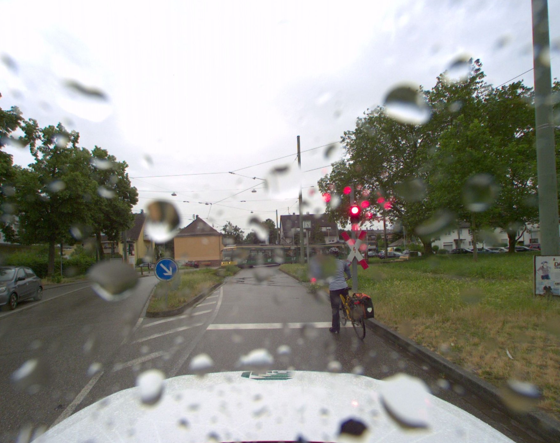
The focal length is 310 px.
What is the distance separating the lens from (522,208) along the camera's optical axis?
3117 centimetres

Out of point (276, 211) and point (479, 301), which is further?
point (276, 211)

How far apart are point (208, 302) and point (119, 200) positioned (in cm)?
2361

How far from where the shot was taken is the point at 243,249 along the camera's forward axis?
41848 millimetres

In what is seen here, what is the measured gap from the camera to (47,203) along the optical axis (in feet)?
66.8

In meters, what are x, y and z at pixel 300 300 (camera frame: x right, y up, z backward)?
(0.65, -2.61, -10.10)

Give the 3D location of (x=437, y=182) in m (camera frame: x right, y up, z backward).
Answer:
(10.44, 2.44, -21.62)

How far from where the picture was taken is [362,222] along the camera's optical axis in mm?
39045

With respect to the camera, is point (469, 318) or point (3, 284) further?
point (3, 284)

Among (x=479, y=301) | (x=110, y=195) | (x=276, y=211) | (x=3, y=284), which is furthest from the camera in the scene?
(x=276, y=211)

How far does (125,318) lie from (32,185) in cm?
1777

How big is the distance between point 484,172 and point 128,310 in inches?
871

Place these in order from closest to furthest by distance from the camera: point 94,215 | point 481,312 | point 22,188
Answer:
point 481,312 < point 22,188 < point 94,215

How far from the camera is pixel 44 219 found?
67.7ft

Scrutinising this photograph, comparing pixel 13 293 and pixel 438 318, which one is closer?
pixel 438 318

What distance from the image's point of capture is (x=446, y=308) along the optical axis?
254 inches

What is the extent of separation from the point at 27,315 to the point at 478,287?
13.3 metres

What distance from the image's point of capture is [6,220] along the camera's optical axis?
818 inches

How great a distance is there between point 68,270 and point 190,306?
95.5ft

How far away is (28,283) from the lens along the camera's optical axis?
11.5m

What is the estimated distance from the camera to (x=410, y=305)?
7.03 metres

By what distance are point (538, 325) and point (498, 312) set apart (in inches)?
32.3

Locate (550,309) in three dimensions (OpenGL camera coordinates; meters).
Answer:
(5.30, -1.74, -6.26)
